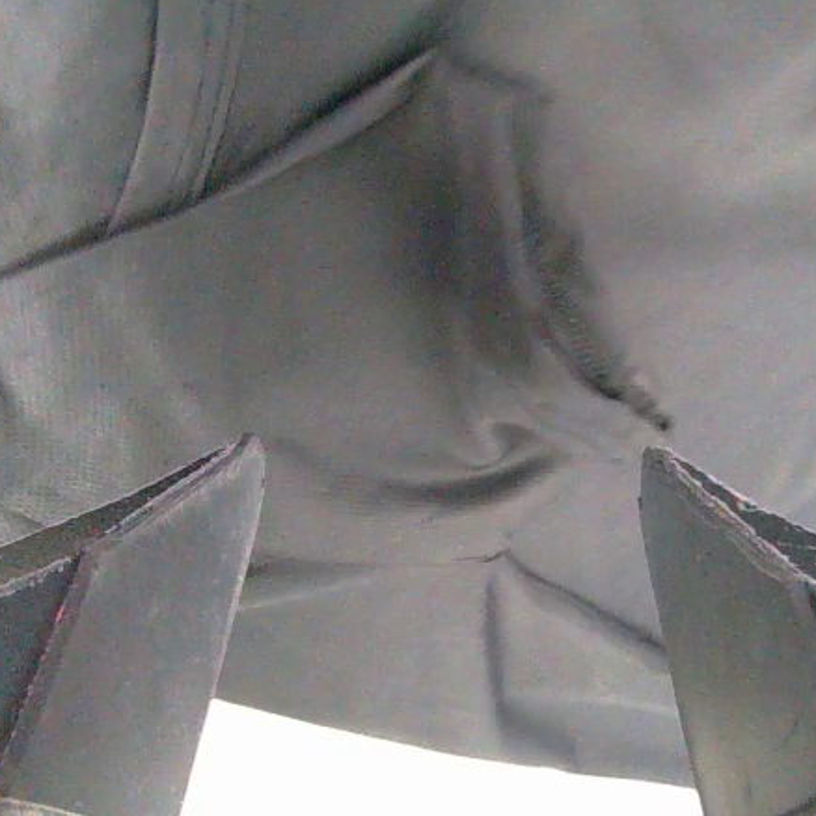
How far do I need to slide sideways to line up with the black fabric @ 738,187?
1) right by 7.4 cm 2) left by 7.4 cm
1)
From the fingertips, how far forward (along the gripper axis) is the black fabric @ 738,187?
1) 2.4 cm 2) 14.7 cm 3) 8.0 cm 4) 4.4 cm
3)
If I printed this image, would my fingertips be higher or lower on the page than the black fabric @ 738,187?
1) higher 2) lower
2)
